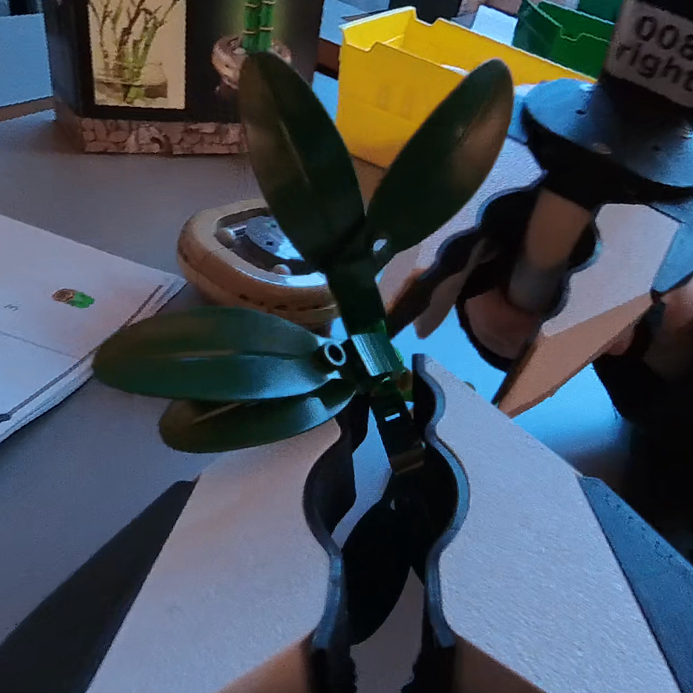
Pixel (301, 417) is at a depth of 0.10 m.
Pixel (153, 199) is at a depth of 0.46 m.
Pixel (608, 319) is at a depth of 0.16 m.
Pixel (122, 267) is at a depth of 0.38 m.
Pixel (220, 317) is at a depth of 0.11 m.
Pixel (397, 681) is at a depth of 0.21 m.
